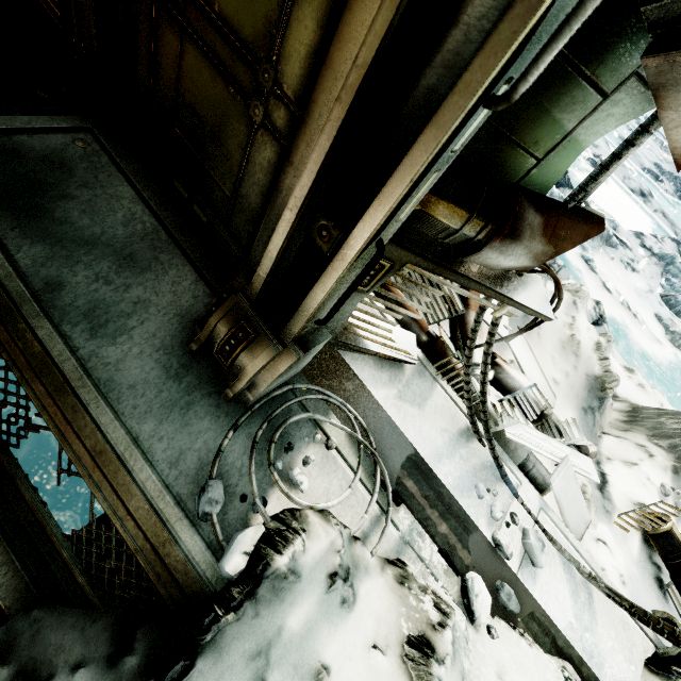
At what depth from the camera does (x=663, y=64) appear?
0.90 metres

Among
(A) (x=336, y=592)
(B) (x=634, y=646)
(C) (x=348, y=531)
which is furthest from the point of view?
(B) (x=634, y=646)

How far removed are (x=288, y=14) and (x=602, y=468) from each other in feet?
14.3

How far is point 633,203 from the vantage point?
15.8 m

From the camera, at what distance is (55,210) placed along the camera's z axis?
1705 millimetres

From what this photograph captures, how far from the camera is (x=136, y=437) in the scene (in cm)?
141

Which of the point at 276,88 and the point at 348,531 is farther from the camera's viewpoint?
the point at 348,531

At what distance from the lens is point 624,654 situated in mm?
2023

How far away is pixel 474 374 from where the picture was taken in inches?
106

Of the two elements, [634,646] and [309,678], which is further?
[634,646]

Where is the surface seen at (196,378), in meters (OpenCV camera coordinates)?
(-0.69, 0.18, 1.63)

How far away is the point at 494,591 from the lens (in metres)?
1.83

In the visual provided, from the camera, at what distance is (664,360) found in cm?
813

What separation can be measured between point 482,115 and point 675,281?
1408 cm

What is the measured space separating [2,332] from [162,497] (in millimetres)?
977

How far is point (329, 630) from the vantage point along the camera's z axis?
128 cm

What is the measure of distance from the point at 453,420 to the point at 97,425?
77.6 inches

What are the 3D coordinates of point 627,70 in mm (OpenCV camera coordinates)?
(864, -813, 1026)

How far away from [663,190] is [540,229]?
29.7m

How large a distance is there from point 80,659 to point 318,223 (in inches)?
69.2

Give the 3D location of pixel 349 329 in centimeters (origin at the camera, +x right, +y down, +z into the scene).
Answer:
(6, -7, 209)

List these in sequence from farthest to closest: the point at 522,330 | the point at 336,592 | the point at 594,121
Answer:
the point at 522,330
the point at 336,592
the point at 594,121
